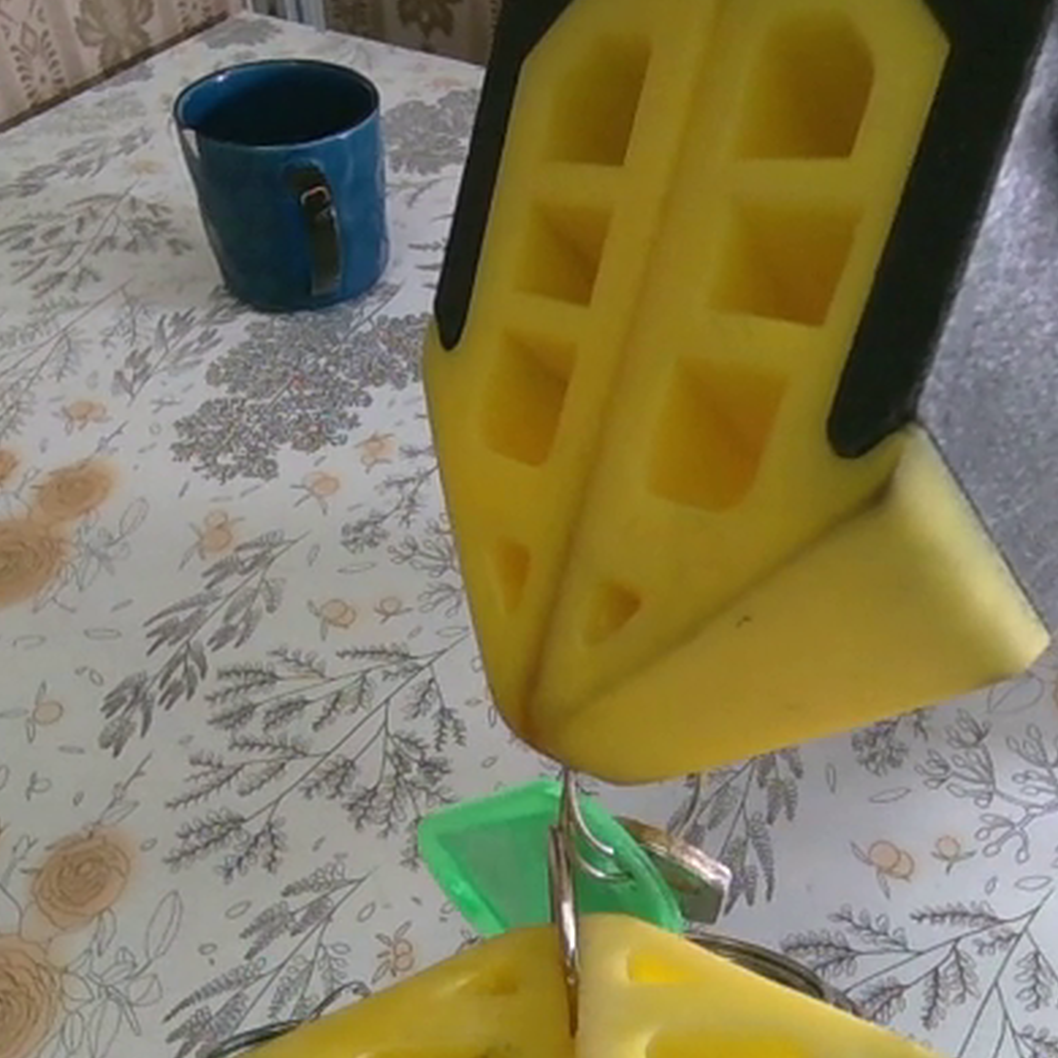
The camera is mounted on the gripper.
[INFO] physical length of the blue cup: 4.6 inches
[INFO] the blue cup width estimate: 3.3 inches
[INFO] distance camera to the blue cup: 17.4 inches
